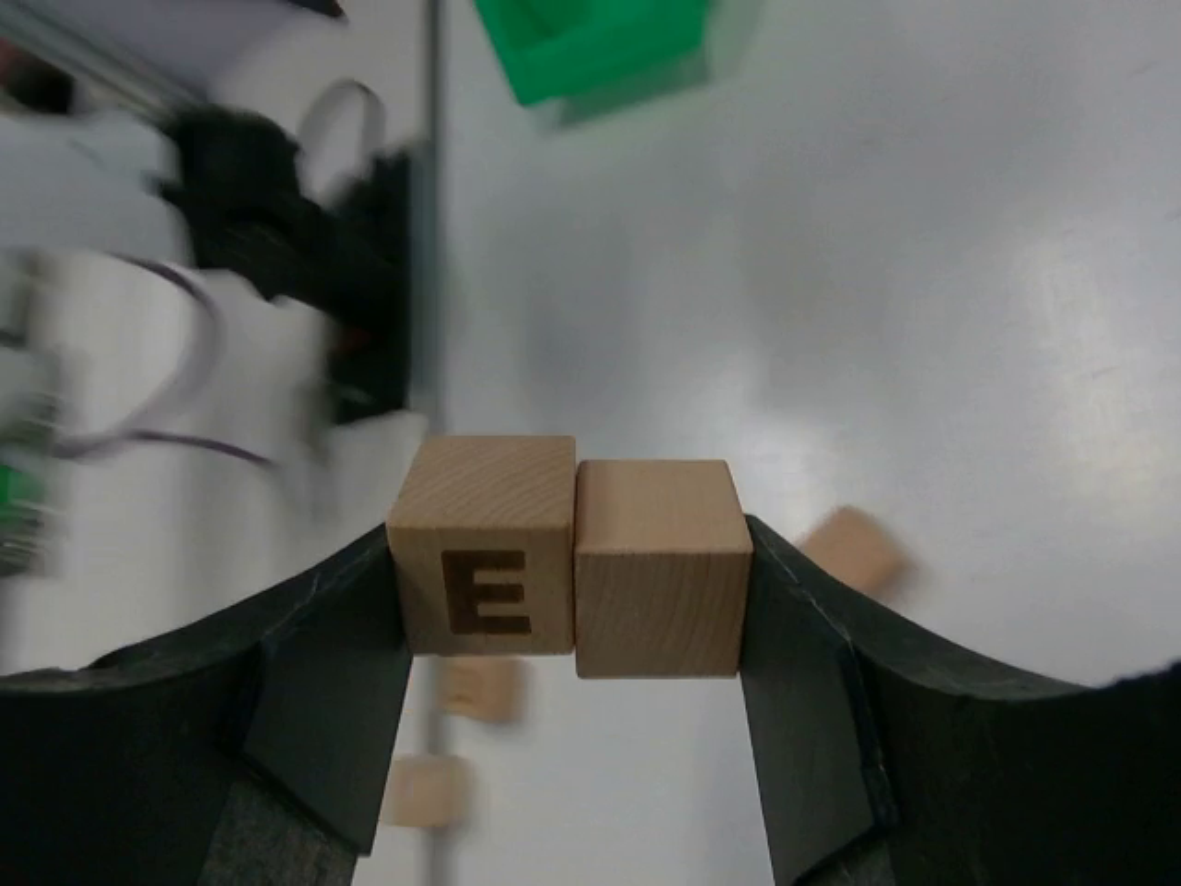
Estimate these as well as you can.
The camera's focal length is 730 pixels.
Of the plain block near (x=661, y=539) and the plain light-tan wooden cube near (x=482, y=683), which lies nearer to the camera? the plain block
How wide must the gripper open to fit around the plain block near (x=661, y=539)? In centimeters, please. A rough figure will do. around 3 centimetres
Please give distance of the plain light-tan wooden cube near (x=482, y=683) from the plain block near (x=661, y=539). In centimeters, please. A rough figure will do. around 28 centimetres
